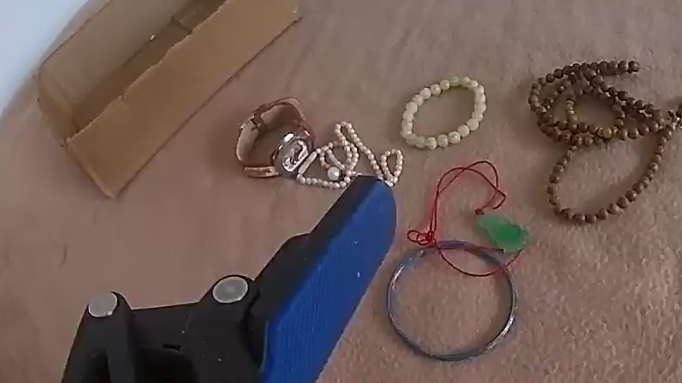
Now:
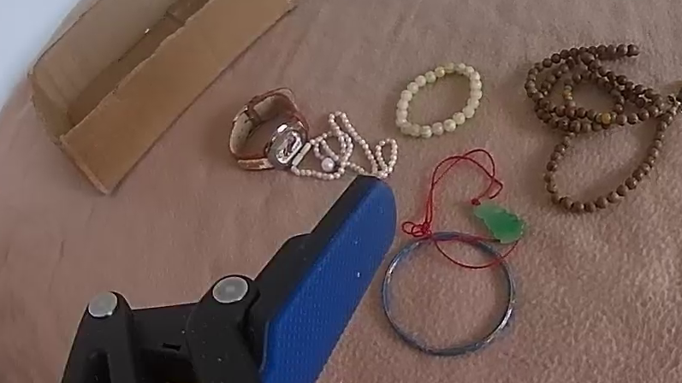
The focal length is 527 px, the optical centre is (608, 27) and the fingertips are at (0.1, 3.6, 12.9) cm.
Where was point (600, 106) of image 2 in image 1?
[601, 121]
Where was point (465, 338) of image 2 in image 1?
[467, 344]
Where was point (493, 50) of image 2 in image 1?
[497, 64]
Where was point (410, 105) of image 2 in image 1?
[415, 117]
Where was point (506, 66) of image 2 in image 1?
[509, 80]
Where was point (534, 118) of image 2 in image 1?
[537, 131]
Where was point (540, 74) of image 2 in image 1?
[543, 89]
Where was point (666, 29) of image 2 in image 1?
[666, 46]
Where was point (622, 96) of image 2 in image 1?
[623, 111]
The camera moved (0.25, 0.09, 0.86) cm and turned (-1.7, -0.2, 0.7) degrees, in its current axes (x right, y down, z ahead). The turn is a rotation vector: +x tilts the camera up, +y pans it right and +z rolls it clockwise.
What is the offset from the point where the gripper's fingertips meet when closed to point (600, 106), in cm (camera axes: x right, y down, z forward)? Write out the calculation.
In image 1: (601, 121)
Lens distortion: small
With the camera's turn undone = (601, 121) rotated by (1.7, 0.2, -0.7) degrees = (604, 105)
Parallax in x = 604 - 600 = 4 px, too small to triangulate
Depth ~ 32.8 cm
Right of the camera = (x - centre x) * depth / focal length = (600 - 608) * 32.8 / 527 = -0.5 cm
Down from the camera = (y - centre y) * depth / focal length = (106 - 27) * 32.8 / 527 = 4.9 cm
From the fingertips = (right, down, depth) - fingertips = (-0.5, 4.9, 32.8) - (0.1, 3.6, 12.9) = (-0.6, 1.3, 19.9) cm
Would closing now pinch that exact spot? no
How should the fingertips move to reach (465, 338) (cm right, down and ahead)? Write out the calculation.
In image 1: (467, 344)
Lens distortion: too large to triangulate
Depth ~ 21.6 cm
Right of the camera ~ -6.9 cm
Down from the camera ~ 15.1 cm
From the fingertips = (right, down, depth) - fingertips = (-6.9, 15.1, 21.6) - (0.1, 3.6, 12.9) = (-7.0, 11.5, 8.7) cm
Would closing now pinch that exact spot? no
